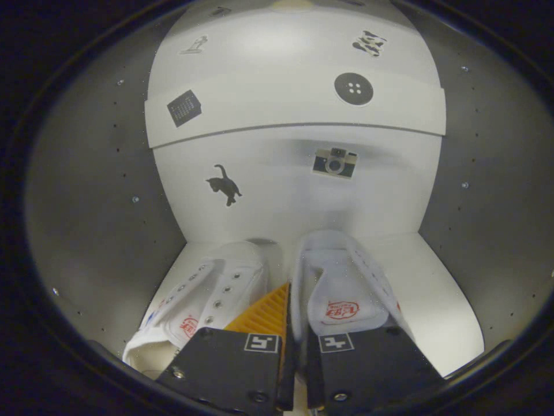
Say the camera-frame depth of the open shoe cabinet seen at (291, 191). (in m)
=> It's about 0.202 m away.
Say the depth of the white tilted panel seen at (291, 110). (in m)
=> It's about 0.156 m away.
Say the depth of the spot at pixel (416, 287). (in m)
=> It's about 0.145 m away.
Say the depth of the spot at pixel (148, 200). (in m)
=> It's about 0.183 m away.
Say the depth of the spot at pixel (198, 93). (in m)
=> It's about 0.148 m away.
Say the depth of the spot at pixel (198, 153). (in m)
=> It's about 0.185 m away.
